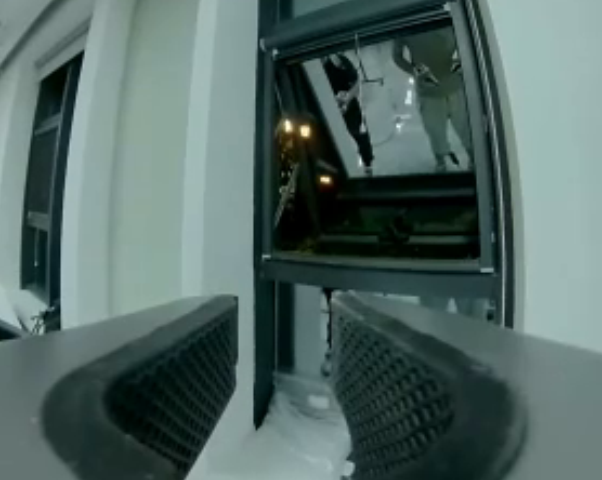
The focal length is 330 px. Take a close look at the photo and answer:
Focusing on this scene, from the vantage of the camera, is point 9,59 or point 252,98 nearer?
point 252,98

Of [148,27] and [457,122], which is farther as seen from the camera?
[148,27]

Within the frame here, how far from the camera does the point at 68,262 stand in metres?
1.444

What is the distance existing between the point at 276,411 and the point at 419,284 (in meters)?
0.694

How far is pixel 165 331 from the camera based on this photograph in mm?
89

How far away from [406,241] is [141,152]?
47.63 inches

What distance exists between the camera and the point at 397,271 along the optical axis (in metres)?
0.935

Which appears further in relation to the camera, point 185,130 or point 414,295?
point 185,130

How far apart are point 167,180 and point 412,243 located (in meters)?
1.014

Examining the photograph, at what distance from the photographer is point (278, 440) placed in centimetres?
112.1

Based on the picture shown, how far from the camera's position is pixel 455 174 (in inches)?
45.27

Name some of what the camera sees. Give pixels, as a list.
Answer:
- window (380,128)

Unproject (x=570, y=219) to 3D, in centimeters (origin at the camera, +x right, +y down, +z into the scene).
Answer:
(46.8, -0.6, 49.6)

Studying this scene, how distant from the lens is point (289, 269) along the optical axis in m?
1.103

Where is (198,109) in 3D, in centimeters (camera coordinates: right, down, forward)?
(-31.4, -38.4, 90.0)

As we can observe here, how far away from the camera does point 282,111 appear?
1.185 m

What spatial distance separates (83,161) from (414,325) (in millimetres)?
1699

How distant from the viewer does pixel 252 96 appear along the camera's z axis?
1.056m
